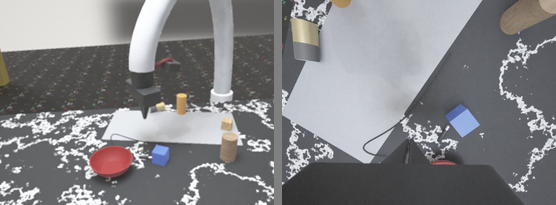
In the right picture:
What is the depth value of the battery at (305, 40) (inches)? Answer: 7.7 inches
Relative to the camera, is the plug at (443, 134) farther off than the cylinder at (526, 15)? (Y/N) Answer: Y
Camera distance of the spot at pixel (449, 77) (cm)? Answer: 23.1 centimeters
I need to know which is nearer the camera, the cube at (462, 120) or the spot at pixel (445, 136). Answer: the cube at (462, 120)
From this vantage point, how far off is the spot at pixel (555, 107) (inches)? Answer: 9.4 inches
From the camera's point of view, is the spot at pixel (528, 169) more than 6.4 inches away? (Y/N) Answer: Y
